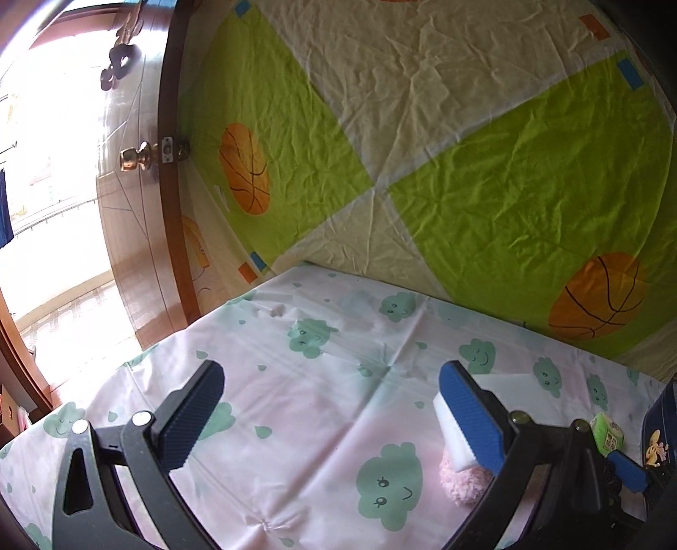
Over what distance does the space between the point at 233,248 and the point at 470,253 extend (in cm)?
45.6

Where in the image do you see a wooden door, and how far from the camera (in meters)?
[135,211], 0.500 meters

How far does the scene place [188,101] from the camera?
38.1 centimetres

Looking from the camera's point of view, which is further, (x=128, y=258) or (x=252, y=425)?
(x=128, y=258)

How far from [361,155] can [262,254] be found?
284 mm

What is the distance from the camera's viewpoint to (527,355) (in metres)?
0.24

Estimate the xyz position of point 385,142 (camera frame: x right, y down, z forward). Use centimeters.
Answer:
(6.0, -16.2, 24.8)

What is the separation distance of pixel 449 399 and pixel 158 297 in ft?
2.38

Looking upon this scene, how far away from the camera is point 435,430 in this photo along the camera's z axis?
0.17 metres

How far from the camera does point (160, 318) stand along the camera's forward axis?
2.150 ft

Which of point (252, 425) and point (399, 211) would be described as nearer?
point (252, 425)

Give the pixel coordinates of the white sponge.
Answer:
(455, 442)

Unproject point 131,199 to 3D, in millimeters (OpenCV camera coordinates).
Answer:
(-511, -232, 489)

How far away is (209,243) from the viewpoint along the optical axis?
55.1 cm

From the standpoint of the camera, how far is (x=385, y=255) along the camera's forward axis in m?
0.33

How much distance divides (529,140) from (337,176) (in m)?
0.23

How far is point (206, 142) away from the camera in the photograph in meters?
0.41

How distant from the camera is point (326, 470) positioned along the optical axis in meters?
0.14

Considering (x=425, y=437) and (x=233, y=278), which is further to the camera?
(x=233, y=278)
